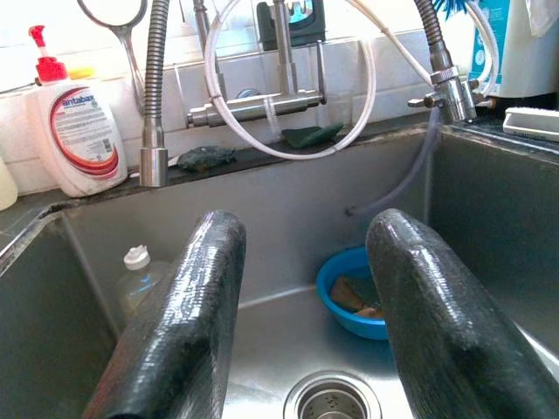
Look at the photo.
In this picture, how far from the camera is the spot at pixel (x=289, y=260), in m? 0.526 m.
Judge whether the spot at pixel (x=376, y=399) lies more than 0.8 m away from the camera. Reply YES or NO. NO.
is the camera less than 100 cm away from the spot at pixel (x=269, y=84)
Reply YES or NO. YES.
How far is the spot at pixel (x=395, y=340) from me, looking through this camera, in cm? 8.6 cm.
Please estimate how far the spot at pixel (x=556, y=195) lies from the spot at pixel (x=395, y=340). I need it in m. 0.353 m.
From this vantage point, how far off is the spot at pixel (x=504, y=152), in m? 0.389 m.
